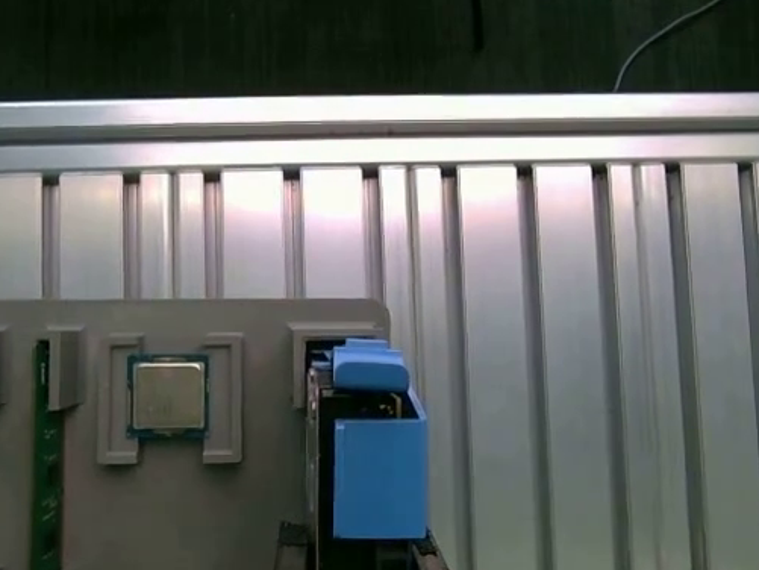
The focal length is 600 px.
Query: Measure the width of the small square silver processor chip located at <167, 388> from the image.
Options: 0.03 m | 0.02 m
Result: 0.03 m
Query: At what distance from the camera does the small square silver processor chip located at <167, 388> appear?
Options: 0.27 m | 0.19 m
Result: 0.27 m
